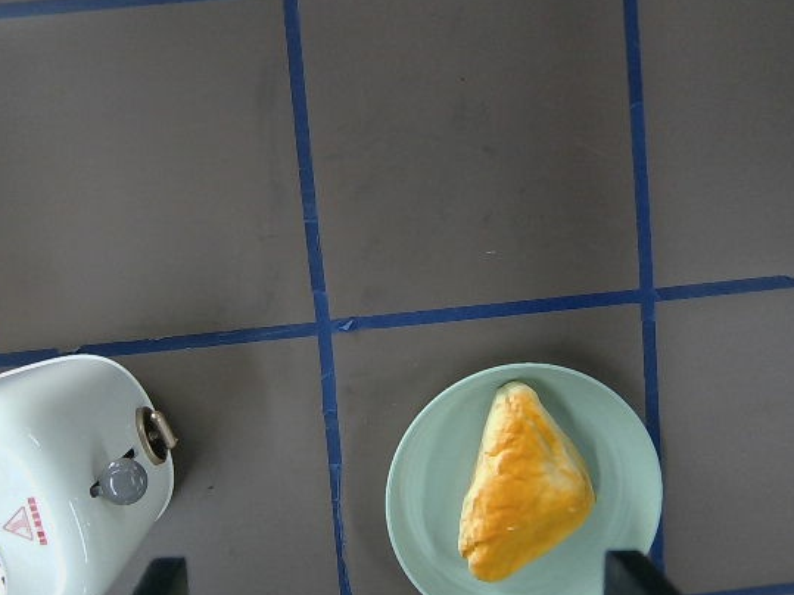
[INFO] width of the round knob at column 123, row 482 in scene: 2.4 centimetres
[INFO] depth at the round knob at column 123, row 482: 35.2 centimetres
